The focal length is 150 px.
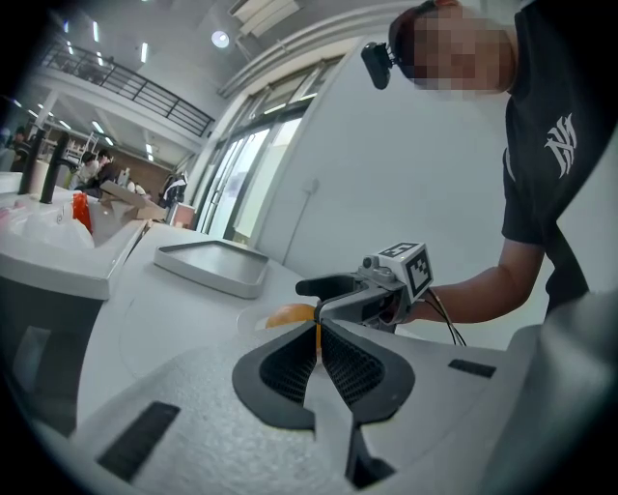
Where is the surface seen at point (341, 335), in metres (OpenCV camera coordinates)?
(0.019, 0.056, 0.083)

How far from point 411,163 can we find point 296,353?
2.856 feet

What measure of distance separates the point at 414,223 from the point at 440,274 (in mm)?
239

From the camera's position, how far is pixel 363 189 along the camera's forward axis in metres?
0.705

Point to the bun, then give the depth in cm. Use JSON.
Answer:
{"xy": [288, 314], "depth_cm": 17.3}

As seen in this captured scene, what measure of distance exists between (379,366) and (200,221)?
11.292 ft

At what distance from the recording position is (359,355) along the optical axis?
0.066 meters

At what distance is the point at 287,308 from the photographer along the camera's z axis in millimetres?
182

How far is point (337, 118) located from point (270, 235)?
1007 mm

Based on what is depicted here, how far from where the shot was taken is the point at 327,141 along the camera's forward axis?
876mm

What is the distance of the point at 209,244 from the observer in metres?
0.531

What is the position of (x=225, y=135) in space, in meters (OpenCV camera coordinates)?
(-2.263, -2.927, 2.953)

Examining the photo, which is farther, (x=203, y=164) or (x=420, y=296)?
(x=203, y=164)

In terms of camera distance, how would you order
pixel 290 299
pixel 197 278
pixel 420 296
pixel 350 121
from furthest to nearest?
pixel 350 121
pixel 290 299
pixel 197 278
pixel 420 296

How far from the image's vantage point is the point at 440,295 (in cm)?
19.8

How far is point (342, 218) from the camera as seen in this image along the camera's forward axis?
742 millimetres

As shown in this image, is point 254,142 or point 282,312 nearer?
point 282,312

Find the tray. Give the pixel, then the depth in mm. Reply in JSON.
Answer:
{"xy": [214, 266], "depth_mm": 352}

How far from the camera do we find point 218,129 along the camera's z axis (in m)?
3.070
